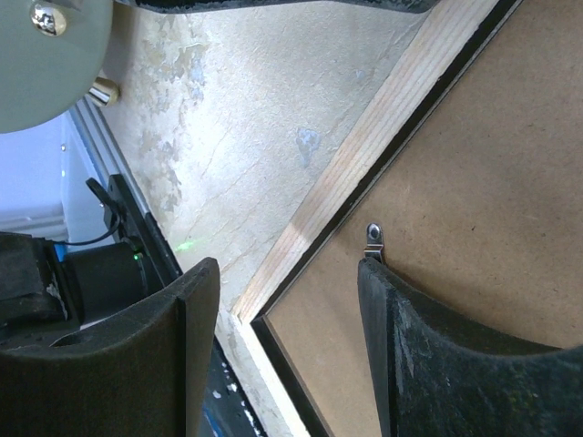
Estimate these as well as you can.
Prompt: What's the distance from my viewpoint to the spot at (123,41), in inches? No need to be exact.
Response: 13

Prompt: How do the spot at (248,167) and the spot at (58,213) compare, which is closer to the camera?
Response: spot at (248,167)

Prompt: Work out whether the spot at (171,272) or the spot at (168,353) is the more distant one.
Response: spot at (171,272)

